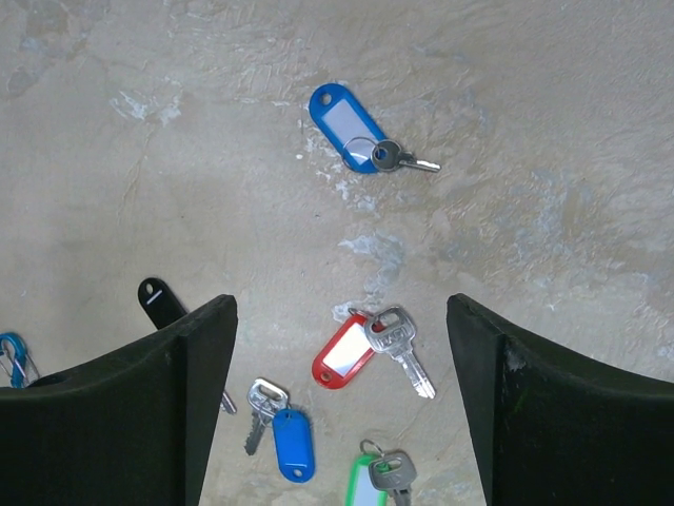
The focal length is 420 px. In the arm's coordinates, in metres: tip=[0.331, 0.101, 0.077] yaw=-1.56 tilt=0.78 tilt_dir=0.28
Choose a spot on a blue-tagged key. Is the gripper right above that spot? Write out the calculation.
Blue-tagged key: pixel (293, 443)
Going straight down, the gripper lands at: (375, 271)
Error right in the image ≈ -0.048 m
Error up in the image ≈ -0.103 m
Image right, in the arm's axes = (cos(yaw), sin(yaw)) = (cos(-1.56), sin(-1.56)) = (0.011, -1.000)
Image up, in the arm's axes = (-sin(yaw), cos(yaw)) = (1.000, 0.011)
Move = error right · image right + error up · image up = -0.048 · (0.011, -1.000) + (-0.103) · (1.000, 0.011) = (-0.104, 0.047) m
Goal = tip + move = (0.331, 0.101) + (-0.104, 0.047) = (0.227, 0.148) m
Length of the move = √((-0.104)² + 0.047²) = 0.114 m
Lined up (within 0.02 m)? 0.114 ≥ 0.02, so no
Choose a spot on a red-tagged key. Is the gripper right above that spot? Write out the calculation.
Red-tagged key: pixel (348, 352)
Going straight down, the gripper lands at: (375, 271)
Error right in the image ≈ -0.014 m
Error up in the image ≈ -0.044 m
Image right, in the arm's axes = (cos(yaw), sin(yaw)) = (cos(-1.56), sin(-1.56)) = (0.011, -1.000)
Image up, in the arm's axes = (-sin(yaw), cos(yaw)) = (1.000, 0.011)
Move = error right · image right + error up · image up = -0.014 · (0.011, -1.000) + (-0.044) · (1.000, 0.011) = (-0.044, 0.014) m
Goal = tip + move = (0.331, 0.101) + (-0.044, 0.014) = (0.287, 0.115) m
Length of the move = √((-0.044)² + 0.014²) = 0.046 m
Lined up (within 0.02 m)? 0.046 ≥ 0.02, so no
